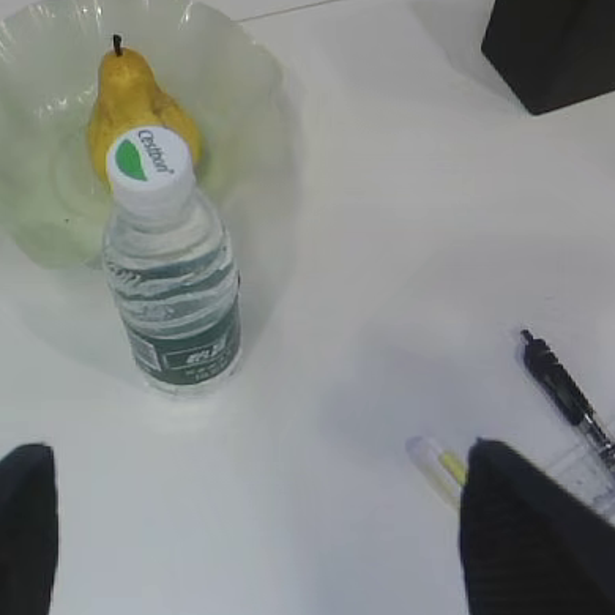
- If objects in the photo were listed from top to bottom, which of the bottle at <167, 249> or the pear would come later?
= the bottle
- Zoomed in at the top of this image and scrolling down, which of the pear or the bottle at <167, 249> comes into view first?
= the pear
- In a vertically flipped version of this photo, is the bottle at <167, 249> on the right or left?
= left
